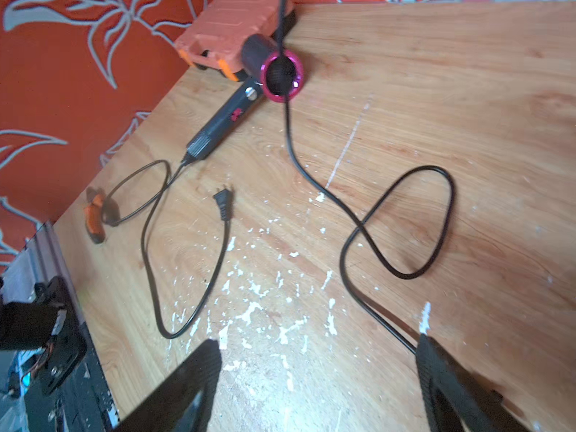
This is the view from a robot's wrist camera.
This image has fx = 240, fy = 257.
**Question:** What's the forward offset of the plug from the fingertips along the tool axis? Roughly is fine.
**Answer:** About 275mm.

**Question:** Do we move right or left to line up with the plug?
**Answer:** Left.

